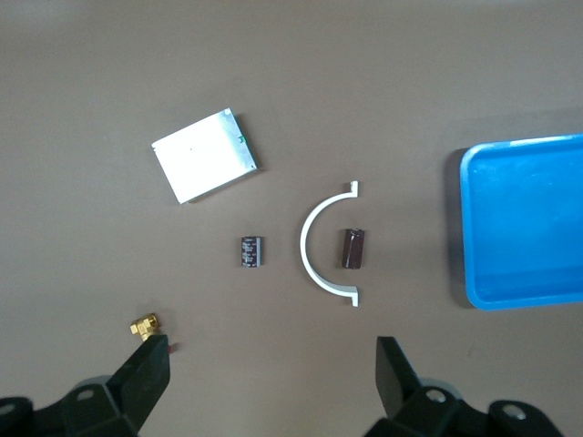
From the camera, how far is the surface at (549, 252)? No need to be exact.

578 mm

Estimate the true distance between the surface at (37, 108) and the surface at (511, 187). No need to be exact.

769 mm

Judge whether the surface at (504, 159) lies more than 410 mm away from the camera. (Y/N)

Y

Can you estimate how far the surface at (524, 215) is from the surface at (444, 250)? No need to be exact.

140 mm

